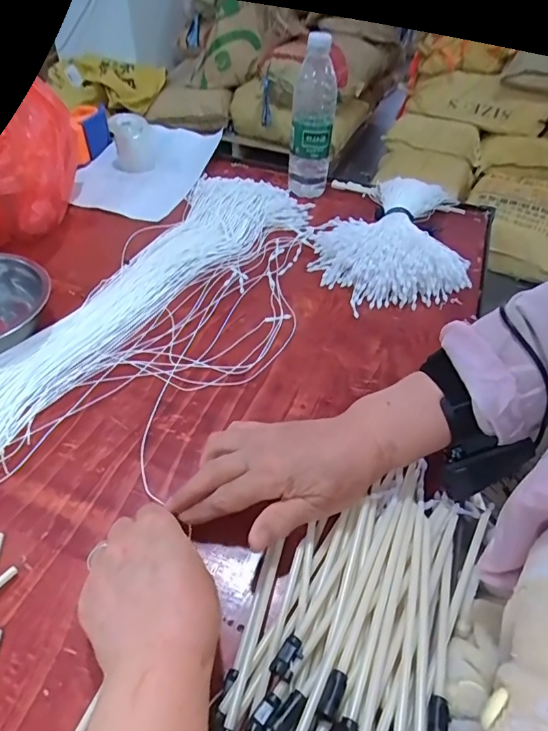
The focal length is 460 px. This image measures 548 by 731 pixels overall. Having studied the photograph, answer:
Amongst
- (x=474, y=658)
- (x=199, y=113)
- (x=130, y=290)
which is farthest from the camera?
(x=199, y=113)

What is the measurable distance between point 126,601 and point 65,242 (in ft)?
1.781

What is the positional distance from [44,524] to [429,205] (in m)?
0.605

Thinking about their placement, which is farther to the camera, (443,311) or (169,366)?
(443,311)

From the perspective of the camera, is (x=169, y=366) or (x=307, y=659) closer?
(x=307, y=659)

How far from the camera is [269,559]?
33.4 centimetres

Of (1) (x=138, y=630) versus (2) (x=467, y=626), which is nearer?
(1) (x=138, y=630)

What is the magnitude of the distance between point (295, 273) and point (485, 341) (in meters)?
0.317

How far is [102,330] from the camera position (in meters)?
0.508

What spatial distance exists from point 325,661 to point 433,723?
0.065 m

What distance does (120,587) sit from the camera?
0.849 ft

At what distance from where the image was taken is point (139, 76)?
2.467 m

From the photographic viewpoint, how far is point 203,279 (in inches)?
23.38

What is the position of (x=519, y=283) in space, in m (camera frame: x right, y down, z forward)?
(0.958, -0.321, 1.811)

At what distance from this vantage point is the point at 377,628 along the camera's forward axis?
29.7 cm

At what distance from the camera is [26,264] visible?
0.520 m

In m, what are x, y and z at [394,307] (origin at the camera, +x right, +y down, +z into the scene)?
(0.147, -0.071, 0.565)

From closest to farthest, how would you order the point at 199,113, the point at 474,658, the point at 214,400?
1. the point at 474,658
2. the point at 214,400
3. the point at 199,113

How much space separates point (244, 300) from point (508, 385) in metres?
0.333

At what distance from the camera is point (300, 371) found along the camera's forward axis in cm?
47.3

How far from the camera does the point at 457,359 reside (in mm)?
340

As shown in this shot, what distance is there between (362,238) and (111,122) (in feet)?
1.653

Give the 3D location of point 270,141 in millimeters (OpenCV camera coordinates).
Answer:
(-16, -1171, 2421)
